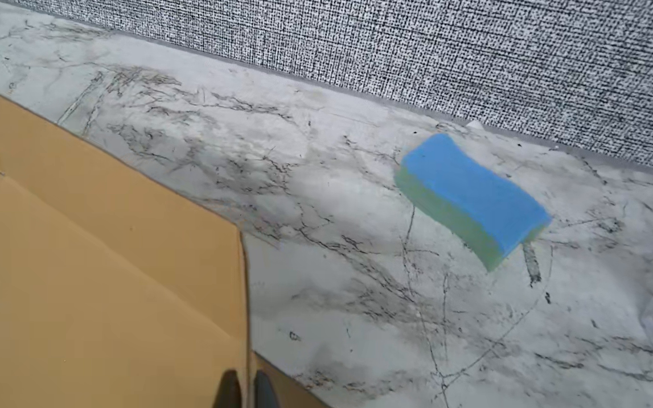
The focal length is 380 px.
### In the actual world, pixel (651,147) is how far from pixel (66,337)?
Approximately 21.9 inches.

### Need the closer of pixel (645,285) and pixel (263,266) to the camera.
Pixel (263,266).

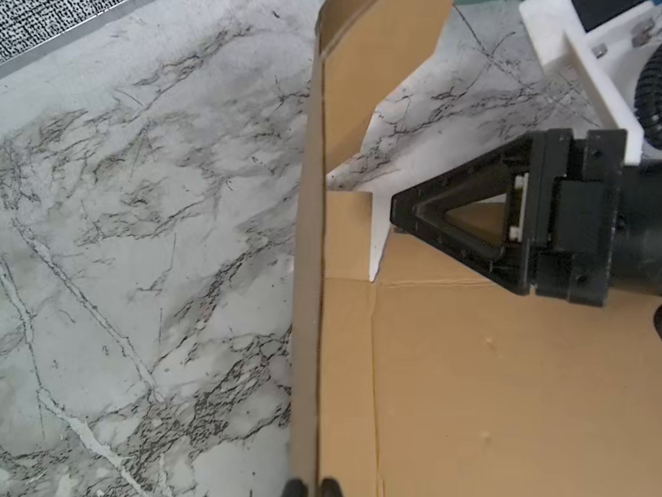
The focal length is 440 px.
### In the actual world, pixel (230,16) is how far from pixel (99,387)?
Approximately 10.8 inches.

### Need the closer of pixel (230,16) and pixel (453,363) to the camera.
Pixel (453,363).

